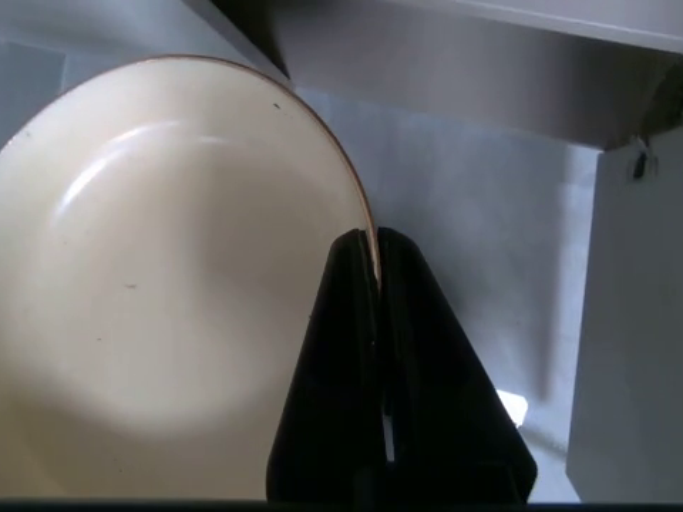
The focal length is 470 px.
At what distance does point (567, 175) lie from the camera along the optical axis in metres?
0.65

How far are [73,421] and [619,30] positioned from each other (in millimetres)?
342

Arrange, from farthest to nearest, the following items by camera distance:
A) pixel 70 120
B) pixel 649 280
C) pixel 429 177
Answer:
pixel 429 177 > pixel 649 280 > pixel 70 120

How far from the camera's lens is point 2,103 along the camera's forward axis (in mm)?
662

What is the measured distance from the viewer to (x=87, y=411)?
0.15m

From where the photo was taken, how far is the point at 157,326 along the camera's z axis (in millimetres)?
161

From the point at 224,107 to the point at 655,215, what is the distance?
1.370 feet

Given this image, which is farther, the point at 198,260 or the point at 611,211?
the point at 611,211

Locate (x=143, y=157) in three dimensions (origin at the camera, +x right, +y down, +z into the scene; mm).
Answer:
(-68, -34, 158)

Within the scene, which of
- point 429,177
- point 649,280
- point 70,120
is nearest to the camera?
point 70,120

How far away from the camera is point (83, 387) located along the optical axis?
15.7 centimetres

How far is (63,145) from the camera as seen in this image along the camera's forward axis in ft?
0.50

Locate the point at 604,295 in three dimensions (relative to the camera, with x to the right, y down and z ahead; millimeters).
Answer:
(290, 43, 511)

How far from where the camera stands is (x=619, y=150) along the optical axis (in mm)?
512

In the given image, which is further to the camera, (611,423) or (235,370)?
(611,423)

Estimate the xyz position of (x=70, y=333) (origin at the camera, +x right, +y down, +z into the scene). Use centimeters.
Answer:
(-9.4, 2.7, 16.0)

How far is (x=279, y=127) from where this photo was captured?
14.1cm

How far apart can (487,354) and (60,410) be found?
2.138 ft

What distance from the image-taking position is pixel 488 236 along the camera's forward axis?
2.243 ft

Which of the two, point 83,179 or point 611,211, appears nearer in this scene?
point 83,179

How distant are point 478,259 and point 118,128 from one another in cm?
60.8

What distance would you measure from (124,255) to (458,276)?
59.7 centimetres

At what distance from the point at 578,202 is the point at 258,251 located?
0.62 m
